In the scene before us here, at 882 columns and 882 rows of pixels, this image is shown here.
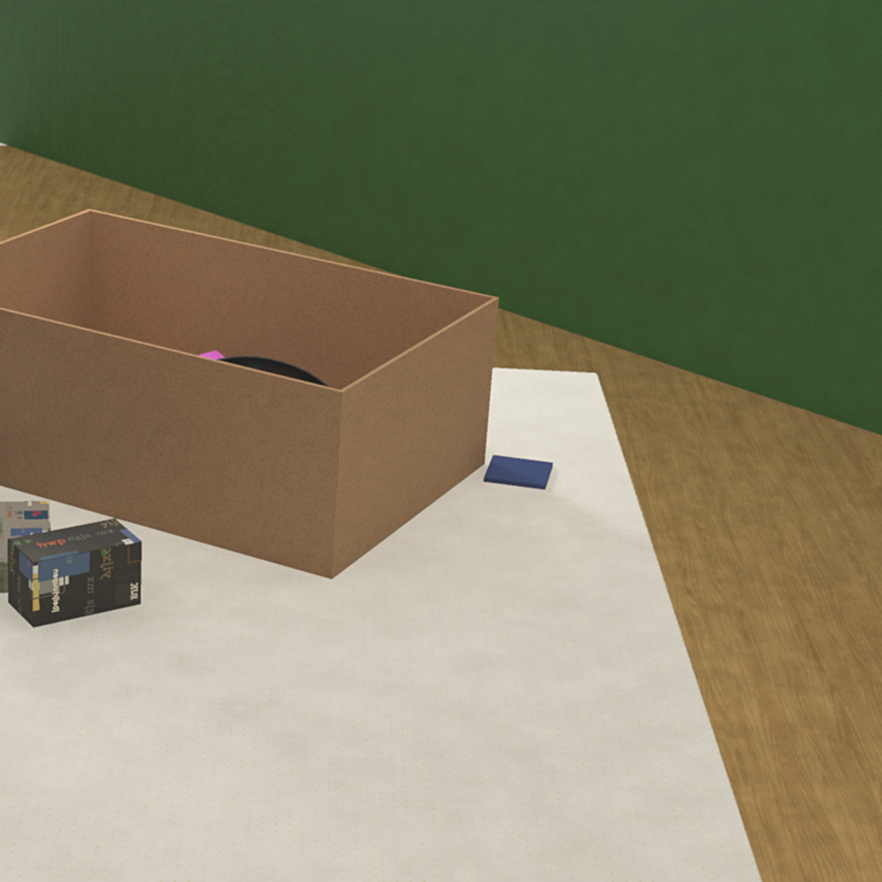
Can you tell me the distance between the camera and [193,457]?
2332 millimetres

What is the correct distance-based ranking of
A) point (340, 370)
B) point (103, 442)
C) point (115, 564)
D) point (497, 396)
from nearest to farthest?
point (115, 564) → point (103, 442) → point (340, 370) → point (497, 396)

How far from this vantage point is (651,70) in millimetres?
5292

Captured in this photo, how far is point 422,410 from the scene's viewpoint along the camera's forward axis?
7.943 ft

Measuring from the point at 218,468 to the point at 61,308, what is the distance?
1.823 ft

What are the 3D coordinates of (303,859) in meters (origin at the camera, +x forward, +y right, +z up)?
(1.792, -0.117, -0.358)

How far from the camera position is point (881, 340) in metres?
5.047

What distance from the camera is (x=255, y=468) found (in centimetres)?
230.0

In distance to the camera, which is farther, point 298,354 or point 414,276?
point 414,276

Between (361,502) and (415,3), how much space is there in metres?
3.648

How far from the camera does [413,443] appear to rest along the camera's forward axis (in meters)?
2.419

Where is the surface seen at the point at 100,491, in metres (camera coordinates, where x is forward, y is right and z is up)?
(2.406, -0.390, -0.058)

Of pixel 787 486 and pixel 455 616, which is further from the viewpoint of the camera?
pixel 787 486

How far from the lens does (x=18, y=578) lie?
2.159 metres

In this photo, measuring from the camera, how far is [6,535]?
226.3 centimetres

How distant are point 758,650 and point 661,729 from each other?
6.556 ft

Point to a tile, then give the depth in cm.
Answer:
(518, 472), 260.4 cm

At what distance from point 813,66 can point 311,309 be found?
2.640 metres
